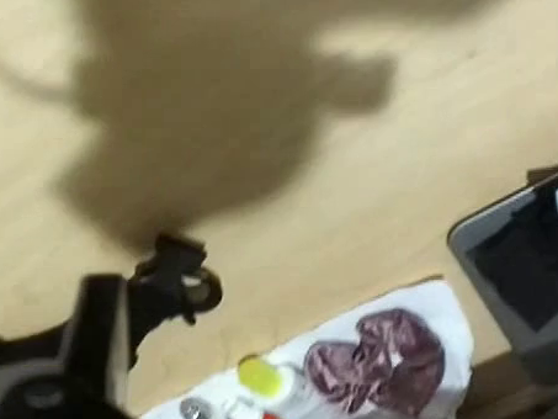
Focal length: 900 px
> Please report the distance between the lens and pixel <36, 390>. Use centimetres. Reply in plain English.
The depth of pixel <36, 390> is 11.2 centimetres.
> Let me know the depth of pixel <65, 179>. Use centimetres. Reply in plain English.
The distance between the lens and pixel <65, 179> is 53.3 centimetres.
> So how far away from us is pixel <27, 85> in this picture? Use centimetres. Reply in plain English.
By my estimate, pixel <27, 85> is 48.9 centimetres from the camera.
